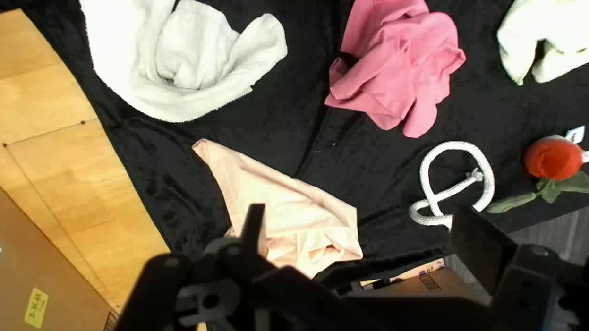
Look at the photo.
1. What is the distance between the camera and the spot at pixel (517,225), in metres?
The depth is 0.716 m.
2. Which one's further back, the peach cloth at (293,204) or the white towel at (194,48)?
The peach cloth is farther.
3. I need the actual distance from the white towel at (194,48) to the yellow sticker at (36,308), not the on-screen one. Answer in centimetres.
38.5 cm
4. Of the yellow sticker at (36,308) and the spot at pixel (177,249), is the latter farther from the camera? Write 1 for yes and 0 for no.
1
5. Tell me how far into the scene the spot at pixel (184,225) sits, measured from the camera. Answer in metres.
The camera is 0.558 m from the spot at pixel (184,225).
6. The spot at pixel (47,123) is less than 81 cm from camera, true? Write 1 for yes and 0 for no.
1
